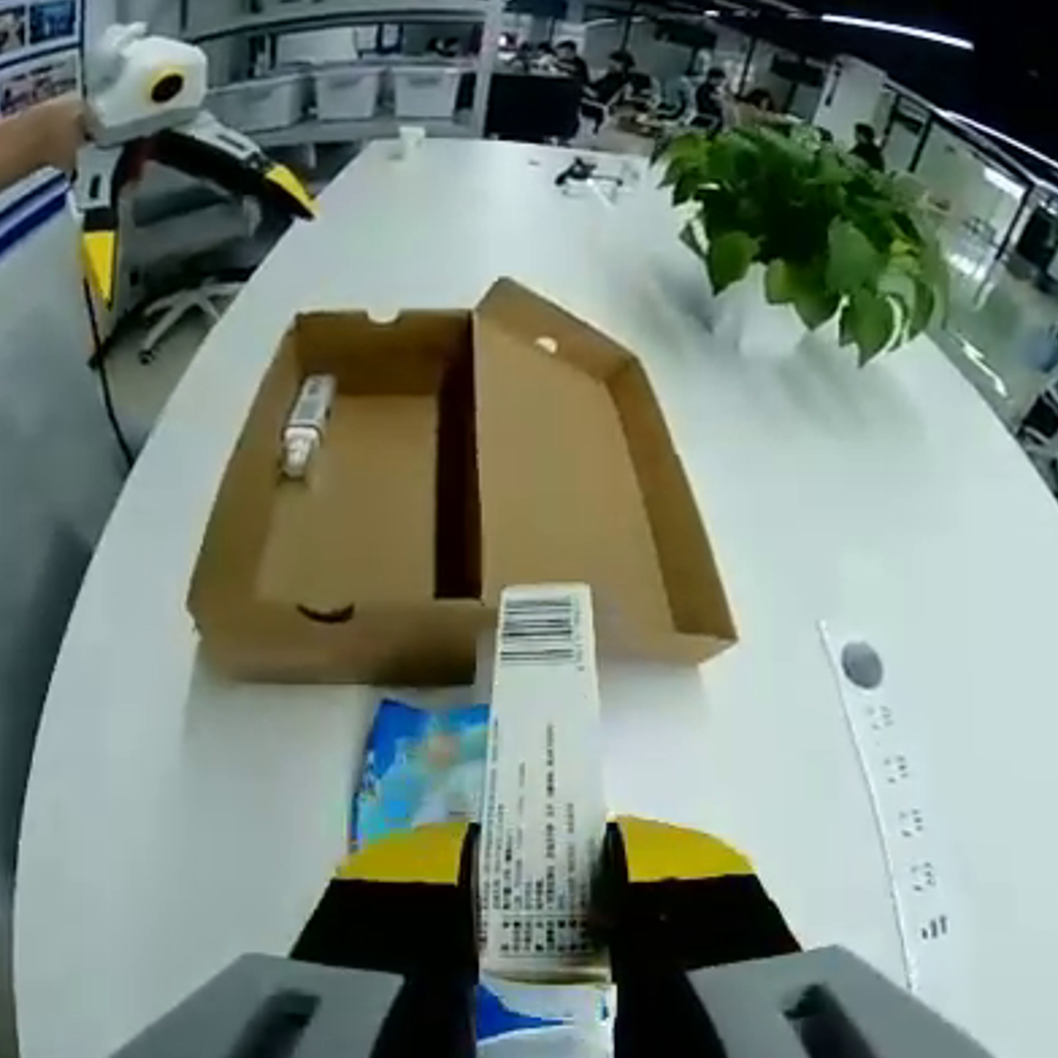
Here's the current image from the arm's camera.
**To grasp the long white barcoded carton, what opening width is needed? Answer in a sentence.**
A gripper closing on the long white barcoded carton needs an opening of about 2.7 centimetres.

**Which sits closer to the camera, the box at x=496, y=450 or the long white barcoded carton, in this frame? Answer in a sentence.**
Checking the box at x=496, y=450 against the long white barcoded carton, the one with less depth is the long white barcoded carton.

